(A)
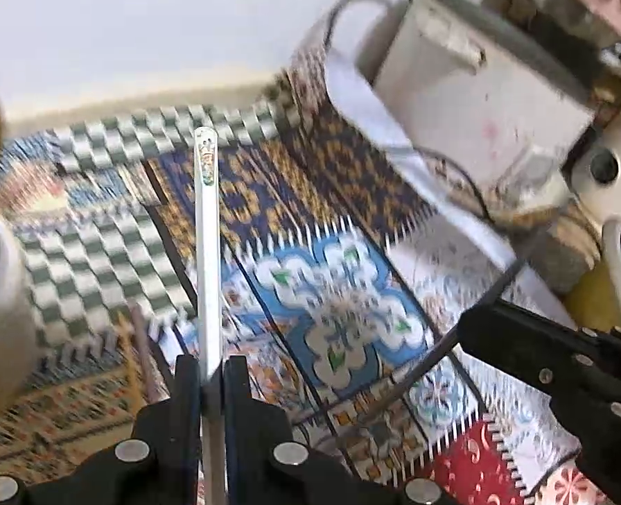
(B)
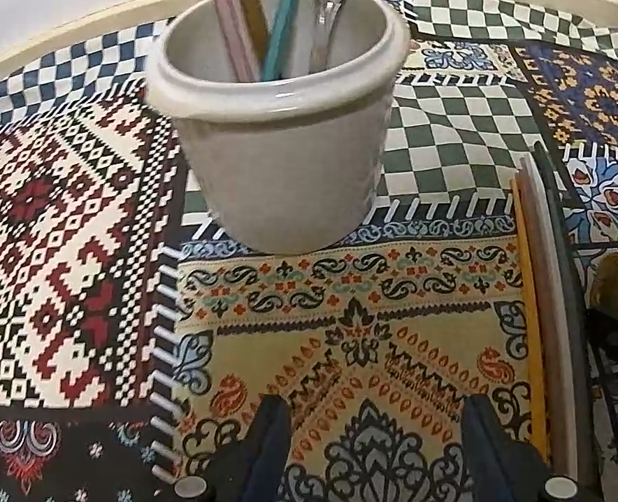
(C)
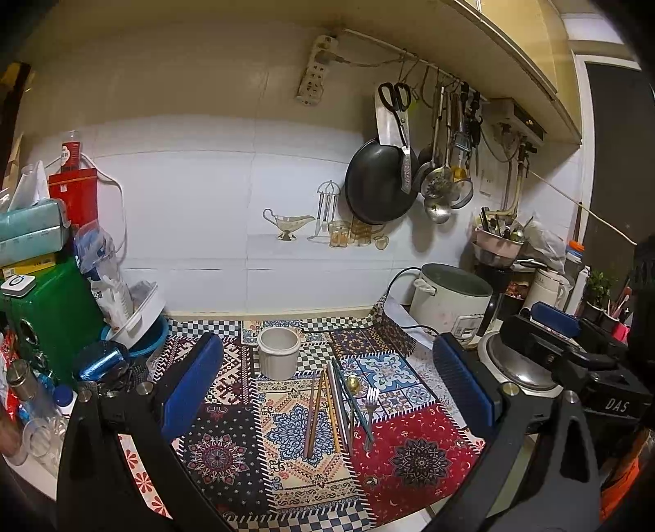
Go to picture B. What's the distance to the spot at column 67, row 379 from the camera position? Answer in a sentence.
The image puts the spot at column 67, row 379 at a depth of 16.9 cm.
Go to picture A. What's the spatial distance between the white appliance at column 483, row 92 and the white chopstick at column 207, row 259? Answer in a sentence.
Measured point to point, the white appliance at column 483, row 92 and the white chopstick at column 207, row 259 are 34.1 cm apart.
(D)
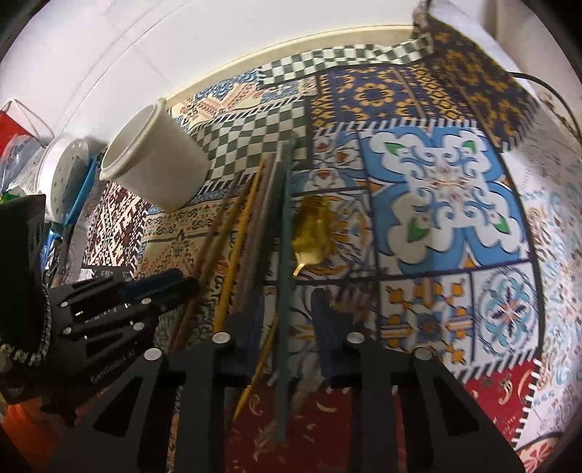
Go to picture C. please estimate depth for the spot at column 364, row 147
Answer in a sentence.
In camera coordinates, the spot at column 364, row 147 has a depth of 54.6 cm.
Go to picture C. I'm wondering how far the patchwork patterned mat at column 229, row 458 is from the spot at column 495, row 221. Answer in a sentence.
Going straight from the spot at column 495, row 221 to the patchwork patterned mat at column 229, row 458 covers 93.8 cm.
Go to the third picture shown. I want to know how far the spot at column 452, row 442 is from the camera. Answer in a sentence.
As far as I can tell, the spot at column 452, row 442 is 36.1 cm from the camera.
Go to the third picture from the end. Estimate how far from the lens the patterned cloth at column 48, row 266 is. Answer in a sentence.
Seen from the camera, the patterned cloth at column 48, row 266 lies at a depth of 20.2 cm.
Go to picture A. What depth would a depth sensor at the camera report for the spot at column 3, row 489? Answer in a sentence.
The camera sees the spot at column 3, row 489 at a depth of 5.3 cm.
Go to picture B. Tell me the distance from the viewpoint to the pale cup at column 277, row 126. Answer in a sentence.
The distance from the camera to the pale cup at column 277, row 126 is 12.3 cm.
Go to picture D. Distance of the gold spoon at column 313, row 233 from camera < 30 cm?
yes
